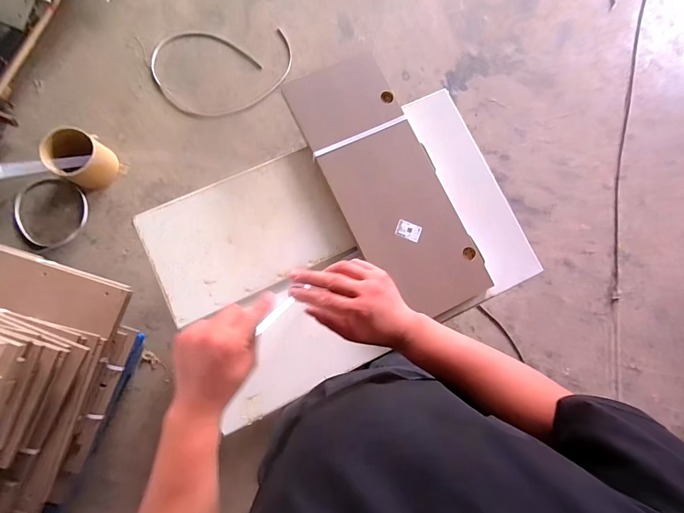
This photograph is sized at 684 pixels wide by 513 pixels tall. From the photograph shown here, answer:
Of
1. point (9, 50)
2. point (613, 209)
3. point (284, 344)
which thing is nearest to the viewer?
point (284, 344)

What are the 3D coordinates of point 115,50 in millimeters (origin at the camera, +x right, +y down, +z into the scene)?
(-1101, -1004, 1594)

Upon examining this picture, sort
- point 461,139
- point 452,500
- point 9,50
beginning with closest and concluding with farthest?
1. point 452,500
2. point 461,139
3. point 9,50

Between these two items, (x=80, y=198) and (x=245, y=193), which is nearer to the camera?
(x=245, y=193)

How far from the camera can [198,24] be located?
5.658 ft

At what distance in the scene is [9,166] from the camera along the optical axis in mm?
1545

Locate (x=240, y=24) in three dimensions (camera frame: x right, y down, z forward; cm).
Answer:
(-53.5, -122.8, 173.4)

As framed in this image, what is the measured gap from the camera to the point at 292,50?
68.66 inches

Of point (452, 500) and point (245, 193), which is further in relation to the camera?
point (245, 193)

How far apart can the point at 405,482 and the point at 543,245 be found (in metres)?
1.826

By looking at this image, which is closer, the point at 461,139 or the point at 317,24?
the point at 461,139

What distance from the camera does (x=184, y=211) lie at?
2.615 ft

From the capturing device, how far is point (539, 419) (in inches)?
14.20

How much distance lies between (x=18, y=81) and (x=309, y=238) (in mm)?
1697

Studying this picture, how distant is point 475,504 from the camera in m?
0.208

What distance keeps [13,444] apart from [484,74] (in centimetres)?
245.8

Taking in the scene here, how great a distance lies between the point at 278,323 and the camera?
78.0 cm

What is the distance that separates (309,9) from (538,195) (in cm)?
159.5

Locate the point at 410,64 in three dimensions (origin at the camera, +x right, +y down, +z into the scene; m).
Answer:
(0.374, -1.052, 1.796)

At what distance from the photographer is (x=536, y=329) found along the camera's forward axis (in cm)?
161.3

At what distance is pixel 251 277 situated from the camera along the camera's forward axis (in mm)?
814

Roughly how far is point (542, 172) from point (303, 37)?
1.476 meters

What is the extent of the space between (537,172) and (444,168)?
1.143 meters
